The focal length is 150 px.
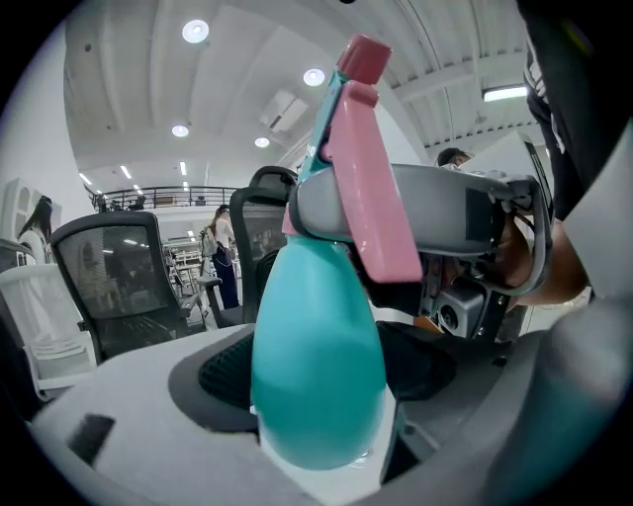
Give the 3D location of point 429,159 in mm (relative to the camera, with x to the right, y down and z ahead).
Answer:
(2489, -2030, 2467)

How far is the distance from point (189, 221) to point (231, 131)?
3307 mm

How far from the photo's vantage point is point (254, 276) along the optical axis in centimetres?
54.8

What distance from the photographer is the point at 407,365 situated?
0.220 feet

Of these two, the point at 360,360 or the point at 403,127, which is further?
the point at 403,127

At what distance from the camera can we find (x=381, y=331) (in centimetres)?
9.5

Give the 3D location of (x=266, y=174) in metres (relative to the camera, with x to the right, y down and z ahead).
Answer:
(-0.208, -0.331, 0.574)

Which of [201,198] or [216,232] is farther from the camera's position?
[201,198]

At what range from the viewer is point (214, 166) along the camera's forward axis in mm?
4336

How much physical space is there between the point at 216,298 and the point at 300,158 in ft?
19.545

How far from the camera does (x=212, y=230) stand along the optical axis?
1627mm

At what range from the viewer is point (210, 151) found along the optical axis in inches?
155.45

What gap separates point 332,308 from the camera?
0.255 feet

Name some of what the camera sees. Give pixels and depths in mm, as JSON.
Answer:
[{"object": "teal spray bottle", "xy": [307, 336], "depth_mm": 71}]

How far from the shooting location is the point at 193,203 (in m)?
4.206

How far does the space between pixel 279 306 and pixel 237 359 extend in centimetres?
4.3

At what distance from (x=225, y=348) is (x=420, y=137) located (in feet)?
12.041

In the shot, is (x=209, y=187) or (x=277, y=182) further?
(x=209, y=187)
